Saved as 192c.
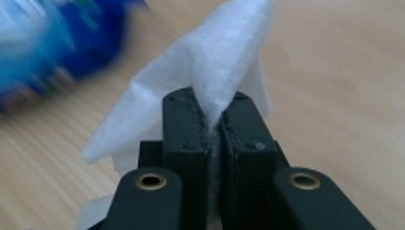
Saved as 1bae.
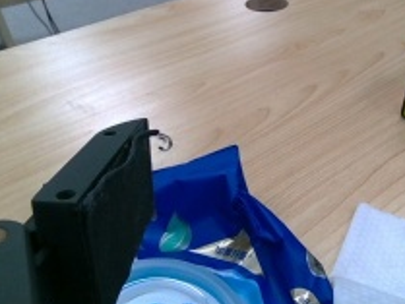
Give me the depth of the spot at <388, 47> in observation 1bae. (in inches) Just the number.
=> 14.5
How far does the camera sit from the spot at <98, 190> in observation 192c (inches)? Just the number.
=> 7.7
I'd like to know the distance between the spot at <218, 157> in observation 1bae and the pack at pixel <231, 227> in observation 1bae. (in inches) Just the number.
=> 1.4
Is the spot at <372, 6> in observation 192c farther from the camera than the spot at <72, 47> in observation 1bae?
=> no
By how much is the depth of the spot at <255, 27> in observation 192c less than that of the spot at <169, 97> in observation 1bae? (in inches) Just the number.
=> 8.5
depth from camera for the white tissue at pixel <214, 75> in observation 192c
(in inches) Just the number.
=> 4.1
